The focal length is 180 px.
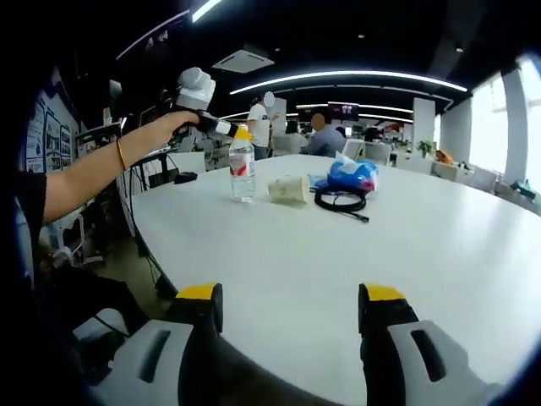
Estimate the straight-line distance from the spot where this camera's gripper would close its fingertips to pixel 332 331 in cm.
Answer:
6.5

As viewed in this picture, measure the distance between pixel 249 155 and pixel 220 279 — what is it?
0.910ft

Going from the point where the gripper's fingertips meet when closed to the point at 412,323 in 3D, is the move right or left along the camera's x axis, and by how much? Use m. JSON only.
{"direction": "right", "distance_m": 0.045}

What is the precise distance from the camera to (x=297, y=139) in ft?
10.904

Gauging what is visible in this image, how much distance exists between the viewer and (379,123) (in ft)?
15.714

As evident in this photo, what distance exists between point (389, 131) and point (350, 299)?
6.077 metres

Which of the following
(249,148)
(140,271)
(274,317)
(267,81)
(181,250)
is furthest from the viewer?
(267,81)

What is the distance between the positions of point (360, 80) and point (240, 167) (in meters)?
5.477

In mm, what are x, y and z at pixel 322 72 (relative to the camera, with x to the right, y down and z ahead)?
(863, -3254, 3400)

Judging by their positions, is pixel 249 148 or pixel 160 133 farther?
pixel 249 148

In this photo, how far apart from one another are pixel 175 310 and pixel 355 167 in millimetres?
470

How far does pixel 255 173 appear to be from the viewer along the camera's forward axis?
0.706 m

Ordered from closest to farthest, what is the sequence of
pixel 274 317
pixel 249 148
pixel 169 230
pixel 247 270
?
pixel 274 317
pixel 247 270
pixel 169 230
pixel 249 148

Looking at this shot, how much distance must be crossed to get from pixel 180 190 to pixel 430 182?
1.092m

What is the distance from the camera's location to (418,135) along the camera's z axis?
4.126 metres

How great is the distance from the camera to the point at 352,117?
3041 millimetres

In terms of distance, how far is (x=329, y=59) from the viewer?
9.790ft

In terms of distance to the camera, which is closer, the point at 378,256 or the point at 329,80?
the point at 378,256

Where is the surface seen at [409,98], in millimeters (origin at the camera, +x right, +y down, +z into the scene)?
(3942, -3471, 3970)

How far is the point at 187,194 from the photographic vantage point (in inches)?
19.20

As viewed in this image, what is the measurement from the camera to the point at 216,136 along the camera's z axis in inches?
12.73

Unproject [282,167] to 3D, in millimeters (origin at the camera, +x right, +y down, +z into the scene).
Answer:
(-19, -180, 824)

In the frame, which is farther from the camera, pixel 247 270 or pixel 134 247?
pixel 134 247

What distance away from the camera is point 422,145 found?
2537 millimetres

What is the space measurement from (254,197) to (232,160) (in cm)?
11.2

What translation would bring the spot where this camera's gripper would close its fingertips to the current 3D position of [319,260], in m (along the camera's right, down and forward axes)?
(0.031, 0.015, 0.100)

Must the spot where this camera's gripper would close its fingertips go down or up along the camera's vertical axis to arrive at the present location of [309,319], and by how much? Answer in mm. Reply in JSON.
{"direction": "down", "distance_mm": 51}
